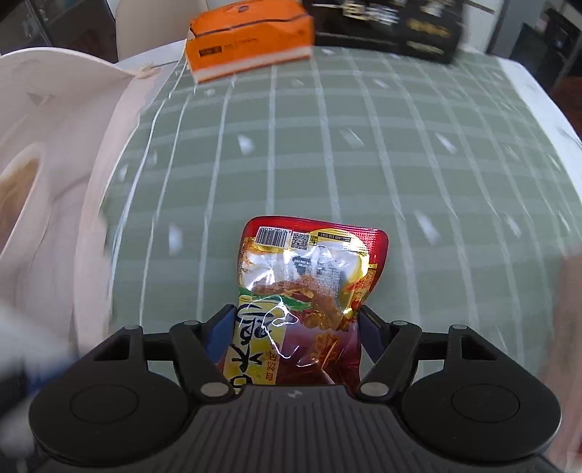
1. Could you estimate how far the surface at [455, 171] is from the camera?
220 mm.
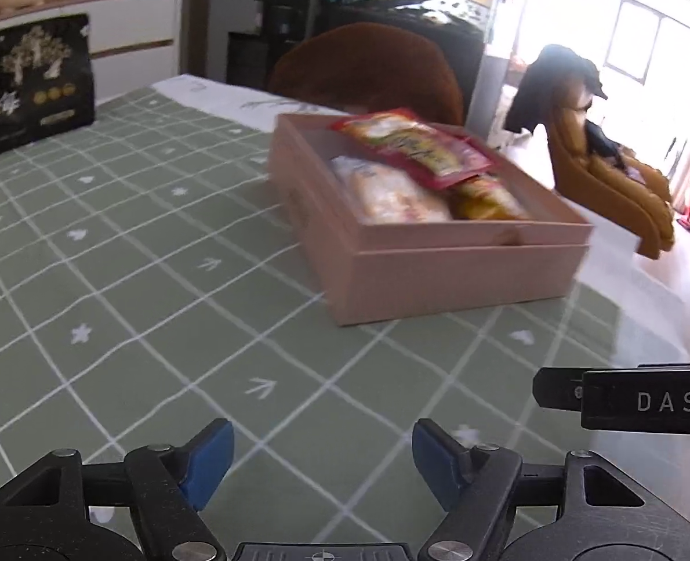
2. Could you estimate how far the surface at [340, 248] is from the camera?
241 mm.
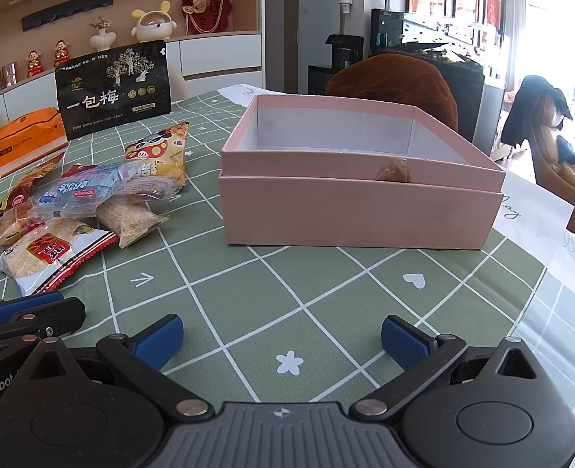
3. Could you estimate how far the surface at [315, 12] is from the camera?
2370 mm.
